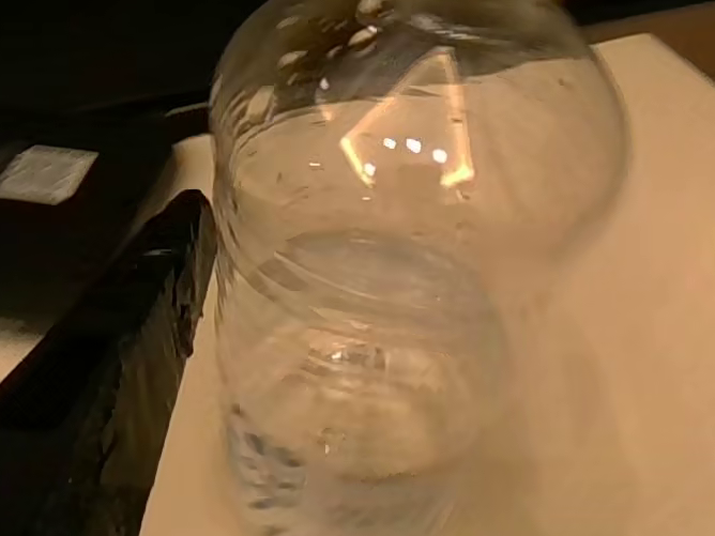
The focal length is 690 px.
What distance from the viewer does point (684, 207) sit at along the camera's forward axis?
29.1 cm

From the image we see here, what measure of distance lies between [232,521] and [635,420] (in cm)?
13.2

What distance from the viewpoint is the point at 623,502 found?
8.14 inches

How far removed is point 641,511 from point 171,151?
0.199 meters

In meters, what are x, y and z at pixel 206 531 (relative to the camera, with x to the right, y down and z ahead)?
(-0.041, 0.073, 0.194)

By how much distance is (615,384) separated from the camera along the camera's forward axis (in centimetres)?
23.3

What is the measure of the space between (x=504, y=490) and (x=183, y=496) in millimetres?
94

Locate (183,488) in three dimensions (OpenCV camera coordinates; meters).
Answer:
(-0.049, 0.063, 0.202)

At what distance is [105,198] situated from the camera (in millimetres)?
237

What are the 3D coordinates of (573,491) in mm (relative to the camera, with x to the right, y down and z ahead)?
(67, 69, 208)

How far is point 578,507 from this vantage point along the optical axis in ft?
0.673

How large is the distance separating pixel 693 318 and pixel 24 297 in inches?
9.06

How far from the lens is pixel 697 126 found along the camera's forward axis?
0.330 m

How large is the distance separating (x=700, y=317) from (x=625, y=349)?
0.038m

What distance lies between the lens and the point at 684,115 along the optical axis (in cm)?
33.4

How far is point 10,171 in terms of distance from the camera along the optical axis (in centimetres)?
24.3

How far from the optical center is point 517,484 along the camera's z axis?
209mm

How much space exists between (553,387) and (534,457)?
27 mm
